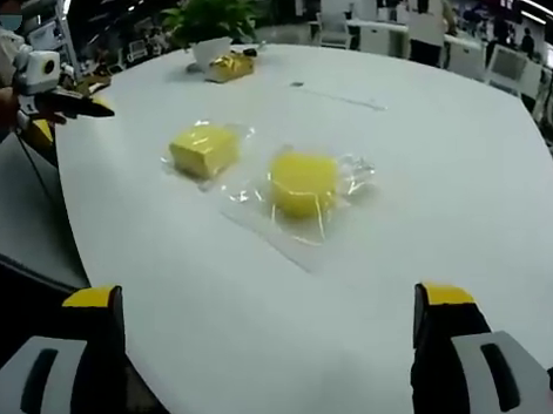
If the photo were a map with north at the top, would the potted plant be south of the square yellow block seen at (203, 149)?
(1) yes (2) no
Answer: 2
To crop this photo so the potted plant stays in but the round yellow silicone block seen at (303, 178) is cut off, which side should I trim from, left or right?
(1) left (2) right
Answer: 2
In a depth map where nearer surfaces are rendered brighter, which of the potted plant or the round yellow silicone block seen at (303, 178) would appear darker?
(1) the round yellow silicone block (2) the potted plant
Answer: 2
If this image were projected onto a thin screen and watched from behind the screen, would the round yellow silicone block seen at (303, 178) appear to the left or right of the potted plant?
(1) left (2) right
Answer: 1
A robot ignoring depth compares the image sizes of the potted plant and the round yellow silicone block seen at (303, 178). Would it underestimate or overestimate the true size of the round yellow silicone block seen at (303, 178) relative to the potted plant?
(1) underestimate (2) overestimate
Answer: 2
